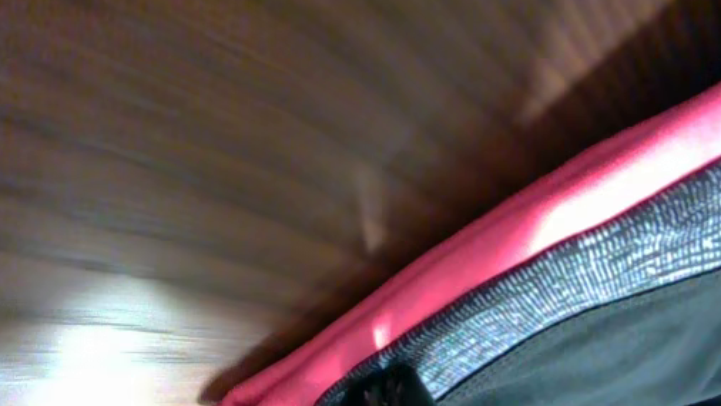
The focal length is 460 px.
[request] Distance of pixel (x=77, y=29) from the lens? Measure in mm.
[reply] 40 mm
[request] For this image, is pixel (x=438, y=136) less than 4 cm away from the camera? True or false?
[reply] False
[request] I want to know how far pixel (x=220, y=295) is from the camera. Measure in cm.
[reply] 6 cm
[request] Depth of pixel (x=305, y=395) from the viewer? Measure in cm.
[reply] 8 cm
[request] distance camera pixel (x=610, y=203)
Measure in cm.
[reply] 8 cm
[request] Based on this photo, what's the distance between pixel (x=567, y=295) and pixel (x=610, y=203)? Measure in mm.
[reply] 22 mm
